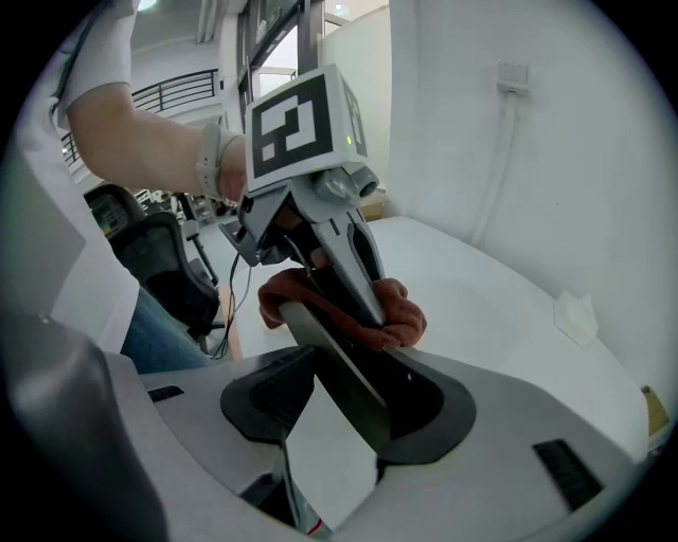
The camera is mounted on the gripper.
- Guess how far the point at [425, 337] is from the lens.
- ~21.6 cm
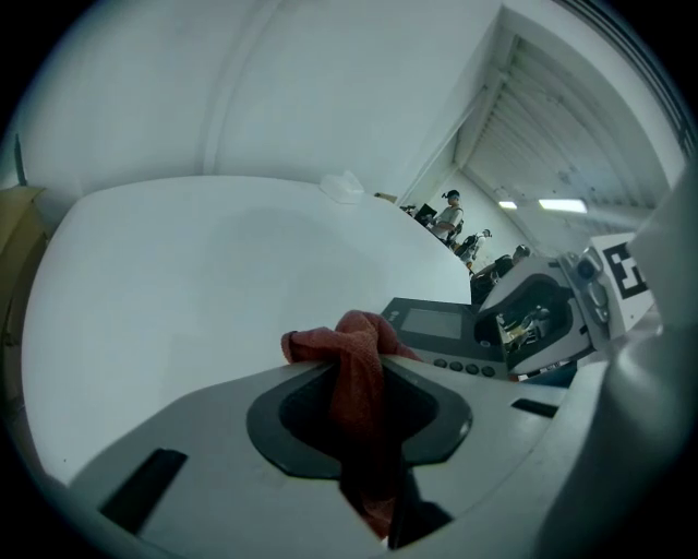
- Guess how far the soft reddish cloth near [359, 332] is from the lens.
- ~10.3 cm
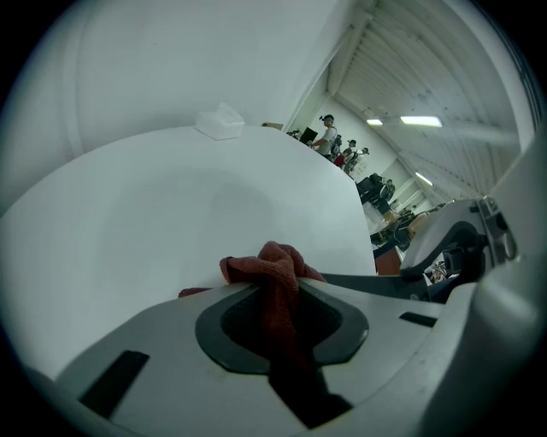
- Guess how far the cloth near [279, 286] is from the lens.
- ~9.1 cm
